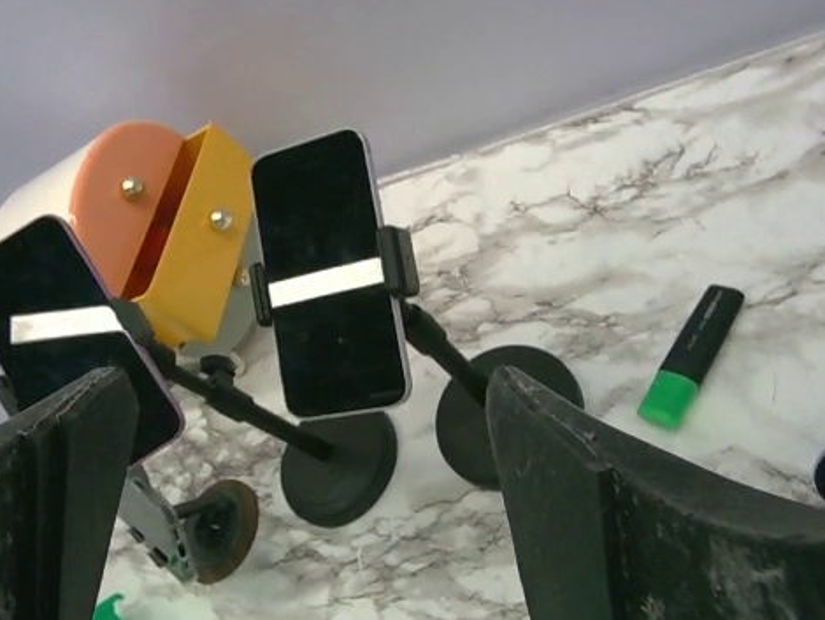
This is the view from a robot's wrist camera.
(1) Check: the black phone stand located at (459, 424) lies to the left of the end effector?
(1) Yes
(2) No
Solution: 2
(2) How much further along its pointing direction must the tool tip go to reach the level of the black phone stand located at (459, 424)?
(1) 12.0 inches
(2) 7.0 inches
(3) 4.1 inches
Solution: 2
